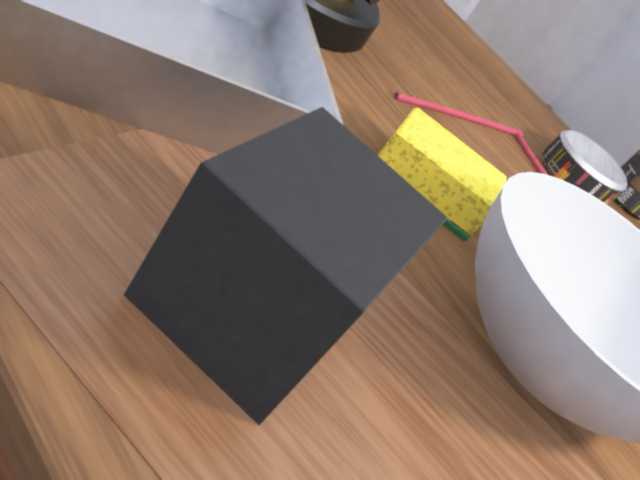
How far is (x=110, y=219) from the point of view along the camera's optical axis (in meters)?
0.343

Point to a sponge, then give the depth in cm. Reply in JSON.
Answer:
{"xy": [444, 172], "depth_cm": 49.9}

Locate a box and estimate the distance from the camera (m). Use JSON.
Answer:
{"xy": [279, 255], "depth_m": 0.267}

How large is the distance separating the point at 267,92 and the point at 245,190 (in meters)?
0.252

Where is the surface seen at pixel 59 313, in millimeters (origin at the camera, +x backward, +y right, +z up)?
(-292, -107, -30)

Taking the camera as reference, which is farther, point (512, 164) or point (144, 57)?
point (512, 164)

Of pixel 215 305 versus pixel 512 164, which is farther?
pixel 512 164

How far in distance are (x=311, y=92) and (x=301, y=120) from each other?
0.491 ft

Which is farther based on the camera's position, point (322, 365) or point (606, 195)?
point (606, 195)

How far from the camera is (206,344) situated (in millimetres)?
302

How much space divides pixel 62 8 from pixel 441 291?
298 mm

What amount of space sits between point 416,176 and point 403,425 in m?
0.208

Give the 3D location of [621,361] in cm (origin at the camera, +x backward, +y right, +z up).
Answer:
(-48.7, 20.8, -8.4)

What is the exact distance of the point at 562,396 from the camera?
37.9 centimetres

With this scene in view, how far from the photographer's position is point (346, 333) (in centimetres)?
37.9

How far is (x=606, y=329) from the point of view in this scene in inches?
19.76

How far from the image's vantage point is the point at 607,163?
71.5cm

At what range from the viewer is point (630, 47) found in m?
3.790

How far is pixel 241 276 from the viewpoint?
0.279 metres
